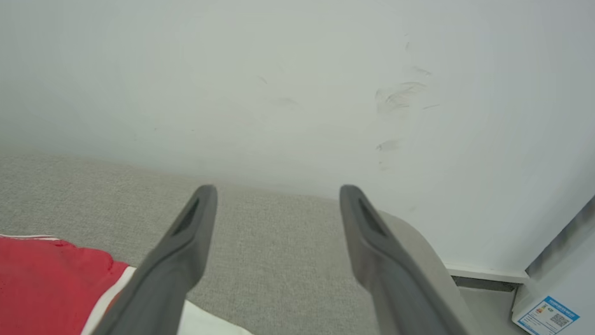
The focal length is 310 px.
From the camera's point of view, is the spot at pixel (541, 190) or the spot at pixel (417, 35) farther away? spot at pixel (541, 190)
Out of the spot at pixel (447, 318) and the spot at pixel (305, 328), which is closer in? spot at pixel (447, 318)
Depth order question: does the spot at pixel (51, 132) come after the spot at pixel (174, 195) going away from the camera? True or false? true
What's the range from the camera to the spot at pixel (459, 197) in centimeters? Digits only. 68.5
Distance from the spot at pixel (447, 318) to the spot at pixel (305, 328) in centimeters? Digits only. 22.3
